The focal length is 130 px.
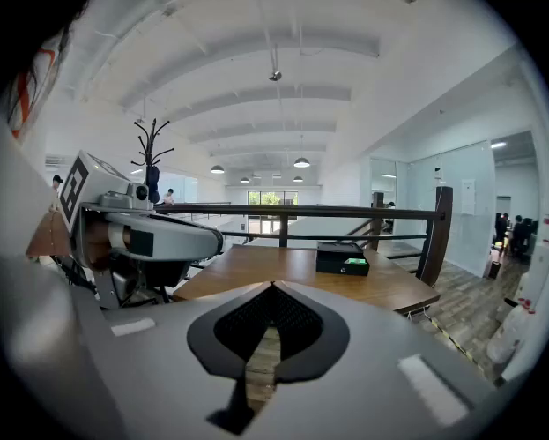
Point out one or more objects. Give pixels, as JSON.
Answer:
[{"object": "container", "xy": [342, 258]}]

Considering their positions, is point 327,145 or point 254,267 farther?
point 327,145

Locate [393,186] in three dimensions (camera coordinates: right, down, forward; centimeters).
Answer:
(360.5, -101.3, 314.7)

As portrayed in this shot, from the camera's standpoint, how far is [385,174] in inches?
122.43

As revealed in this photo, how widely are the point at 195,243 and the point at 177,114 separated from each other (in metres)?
4.997

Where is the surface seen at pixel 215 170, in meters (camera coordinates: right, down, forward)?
(-2.295, -1.910, 4.746)

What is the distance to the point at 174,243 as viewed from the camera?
0.091 m

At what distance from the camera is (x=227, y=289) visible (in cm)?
43.4

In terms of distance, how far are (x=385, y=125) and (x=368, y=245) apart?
2134 millimetres

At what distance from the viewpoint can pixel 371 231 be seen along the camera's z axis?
2.235m

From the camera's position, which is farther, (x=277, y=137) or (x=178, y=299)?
(x=277, y=137)

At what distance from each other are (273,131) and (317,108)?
1575mm

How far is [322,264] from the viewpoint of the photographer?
56.3 centimetres

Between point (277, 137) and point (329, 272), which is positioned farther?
point (277, 137)

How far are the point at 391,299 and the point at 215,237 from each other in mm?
582

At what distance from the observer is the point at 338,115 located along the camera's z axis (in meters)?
2.995

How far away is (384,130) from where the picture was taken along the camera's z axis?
144.3cm

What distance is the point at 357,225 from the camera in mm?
2309
